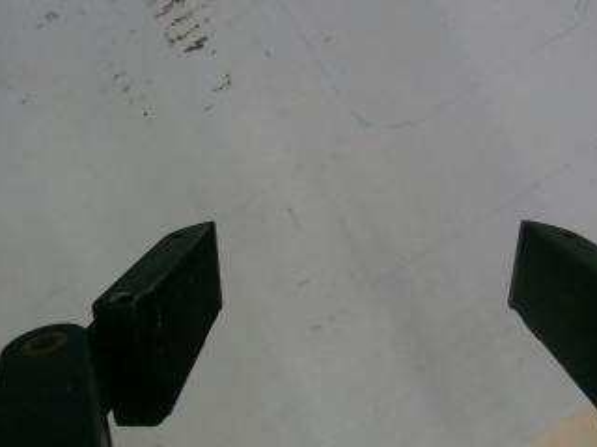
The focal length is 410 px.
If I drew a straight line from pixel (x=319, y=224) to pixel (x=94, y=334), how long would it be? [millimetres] Around 185 mm, point to point.
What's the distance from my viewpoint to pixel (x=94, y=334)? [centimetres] Maybe 7.0 cm.
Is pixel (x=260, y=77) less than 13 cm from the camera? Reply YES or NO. NO
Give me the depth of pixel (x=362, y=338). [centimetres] About 23.8 cm.
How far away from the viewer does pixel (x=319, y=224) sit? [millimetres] Somewhere near 247 mm.
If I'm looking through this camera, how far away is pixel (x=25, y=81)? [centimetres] About 28.0 cm.
